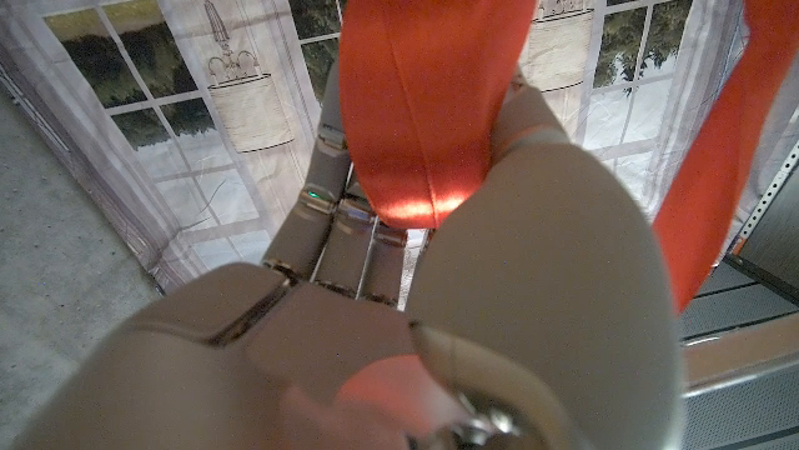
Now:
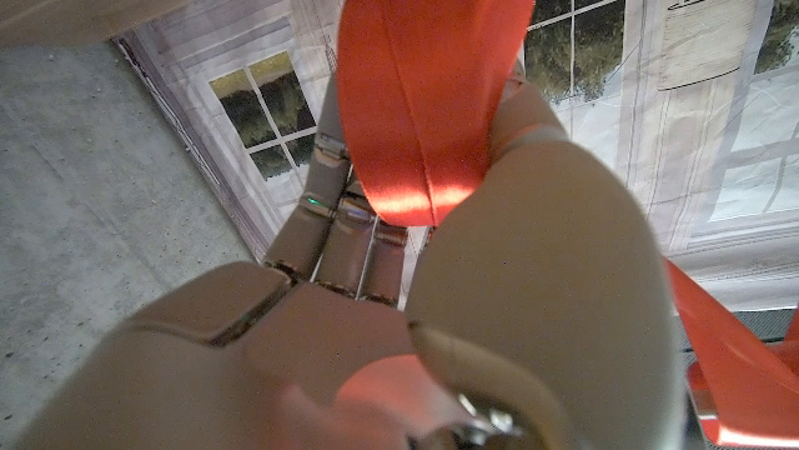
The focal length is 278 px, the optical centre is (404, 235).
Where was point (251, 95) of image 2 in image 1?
[108, 43]
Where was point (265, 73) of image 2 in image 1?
[126, 18]
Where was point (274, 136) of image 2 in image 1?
[143, 97]
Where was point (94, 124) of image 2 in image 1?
out of view
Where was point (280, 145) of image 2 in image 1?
[152, 109]
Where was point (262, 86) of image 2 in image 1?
[124, 34]
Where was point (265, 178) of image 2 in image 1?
[134, 147]
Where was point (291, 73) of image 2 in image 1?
[162, 24]
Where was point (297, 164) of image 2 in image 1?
[177, 133]
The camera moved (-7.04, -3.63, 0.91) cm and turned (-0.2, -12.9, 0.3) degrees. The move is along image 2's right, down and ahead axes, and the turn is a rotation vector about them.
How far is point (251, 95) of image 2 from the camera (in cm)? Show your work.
In image 1: (108, 43)
Lens distortion: small, but non-square pixels can throw off triangulation
Depth by eye ~ 52.0 cm
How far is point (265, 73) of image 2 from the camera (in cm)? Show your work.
In image 1: (126, 18)
Lens distortion: small, but non-square pixels can throw off triangulation
Depth by eye ~ 49.8 cm
